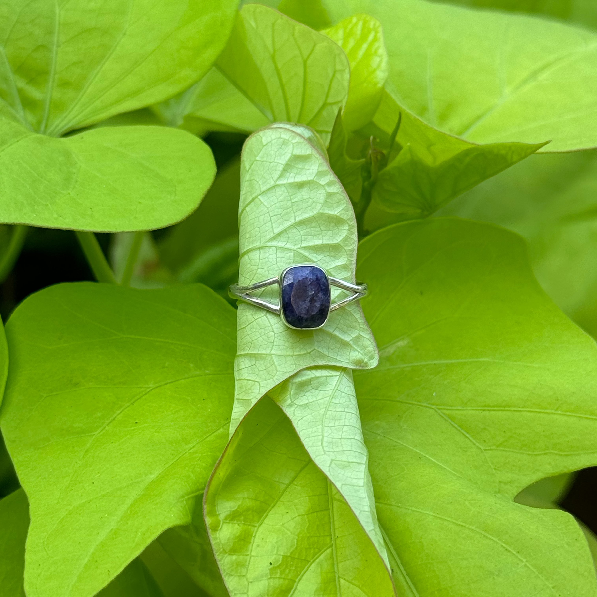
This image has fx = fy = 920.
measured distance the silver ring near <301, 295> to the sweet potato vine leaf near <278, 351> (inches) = 0.4
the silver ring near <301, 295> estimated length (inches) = 0.8
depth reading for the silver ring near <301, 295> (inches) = 5.2
